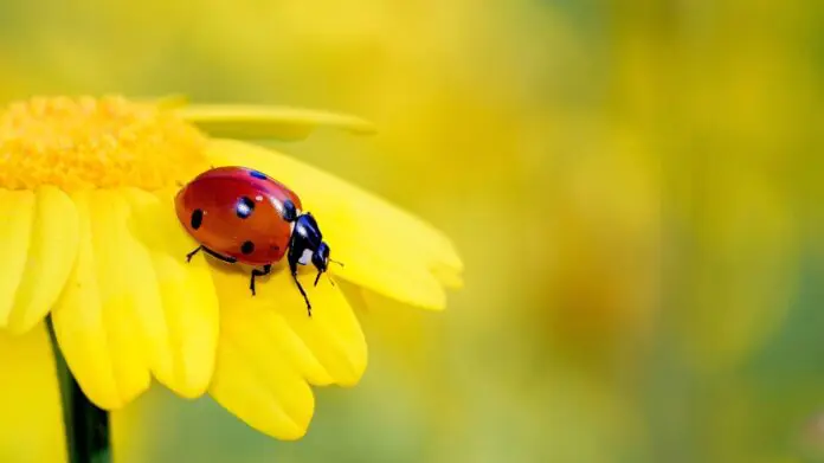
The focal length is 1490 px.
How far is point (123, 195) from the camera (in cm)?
6.4
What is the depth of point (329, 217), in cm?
7.2
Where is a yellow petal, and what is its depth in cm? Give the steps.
Location: (360, 227)
Edge pixels: (220, 140), (452, 282)
Size in the image = sqrt((452 - 220)^2 + (282 - 140)^2) = 272 px
True size: about 1.3 cm
Depth = focal length * true size / size in the image = 1490 * 1.3 / 272 = 7.1 cm
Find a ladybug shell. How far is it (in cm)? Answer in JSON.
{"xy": [237, 213], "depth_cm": 6.6}
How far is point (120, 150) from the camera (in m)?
0.07
